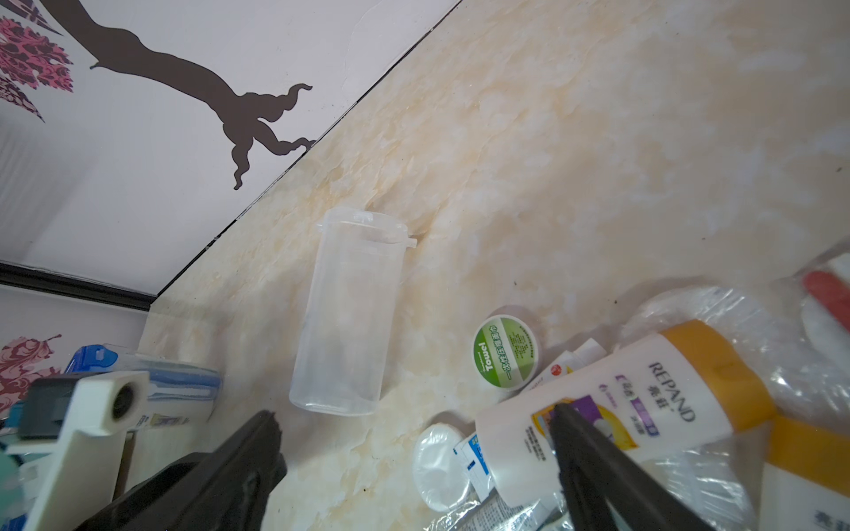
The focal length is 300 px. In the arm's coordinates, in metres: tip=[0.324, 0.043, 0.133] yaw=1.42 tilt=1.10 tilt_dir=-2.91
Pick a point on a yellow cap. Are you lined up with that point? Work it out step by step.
Yellow cap: at (719, 372)
Going straight down, the gripper lands at: (514, 429)
Offset right in the picture ≈ 0.090 m
Offset up in the picture ≈ 0.021 m
Picture right, in the arm's axes = (cos(yaw), sin(yaw)) = (cos(1.42), sin(1.42)) = (0.150, 0.989)
Picture up, in the arm's axes = (-sin(yaw), cos(yaw)) = (-0.989, 0.150)
Move = offset right × picture right + offset up × picture up = 0.090 × (0.150, 0.989) + 0.021 × (-0.989, 0.150) = (-0.007, 0.092) m
New position = tip + move = (0.324, 0.043) + (-0.007, 0.092) = (0.317, 0.135) m
Distance to move = √((-0.007)² + 0.092²) = 0.092 m
Lined up (within 0.02 m)? 0.092 ≥ 0.02, so no
